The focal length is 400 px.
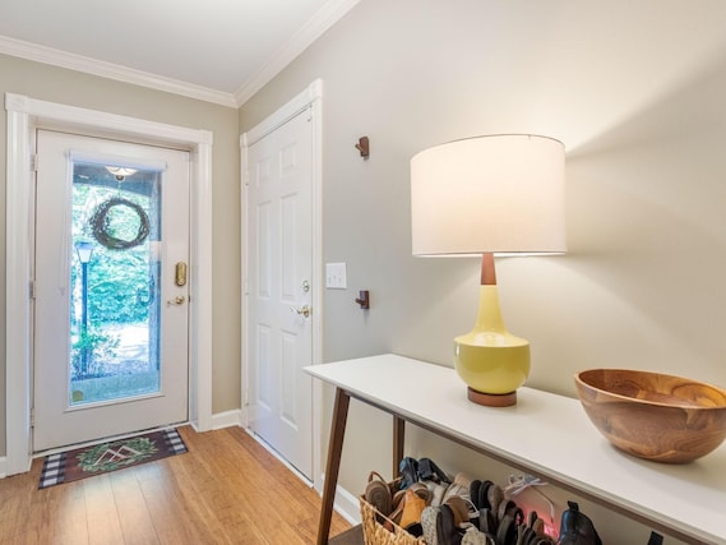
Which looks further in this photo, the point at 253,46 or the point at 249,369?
the point at 249,369

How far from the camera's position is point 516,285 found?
116cm

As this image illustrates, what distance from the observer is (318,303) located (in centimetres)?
199

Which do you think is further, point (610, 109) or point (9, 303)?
point (9, 303)

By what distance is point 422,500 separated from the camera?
112 cm

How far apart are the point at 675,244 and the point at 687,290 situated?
10 centimetres

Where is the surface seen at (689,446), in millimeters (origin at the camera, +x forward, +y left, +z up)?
(635, -510, -271)

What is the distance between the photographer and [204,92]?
2.68 meters

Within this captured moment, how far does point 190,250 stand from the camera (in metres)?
2.76

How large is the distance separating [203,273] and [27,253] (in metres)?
0.95

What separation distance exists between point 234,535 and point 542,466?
1513 millimetres

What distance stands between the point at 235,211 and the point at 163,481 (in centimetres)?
173

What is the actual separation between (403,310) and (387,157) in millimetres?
618

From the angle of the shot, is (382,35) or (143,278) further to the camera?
(143,278)

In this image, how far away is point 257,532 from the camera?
168 centimetres

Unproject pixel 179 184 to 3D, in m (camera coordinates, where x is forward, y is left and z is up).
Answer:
(2.73, 1.29, 0.62)

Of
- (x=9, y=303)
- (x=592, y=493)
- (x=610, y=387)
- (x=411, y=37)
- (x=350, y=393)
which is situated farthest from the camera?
(x=9, y=303)

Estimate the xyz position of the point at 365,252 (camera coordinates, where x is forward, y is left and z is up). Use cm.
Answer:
(172, -1, 9)

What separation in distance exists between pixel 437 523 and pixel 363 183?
4.15 feet

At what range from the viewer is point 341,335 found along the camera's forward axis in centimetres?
186

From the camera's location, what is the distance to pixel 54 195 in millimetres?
2311

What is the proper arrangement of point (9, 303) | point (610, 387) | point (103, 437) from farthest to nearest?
point (103, 437), point (9, 303), point (610, 387)

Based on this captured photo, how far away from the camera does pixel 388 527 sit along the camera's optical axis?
1080 millimetres
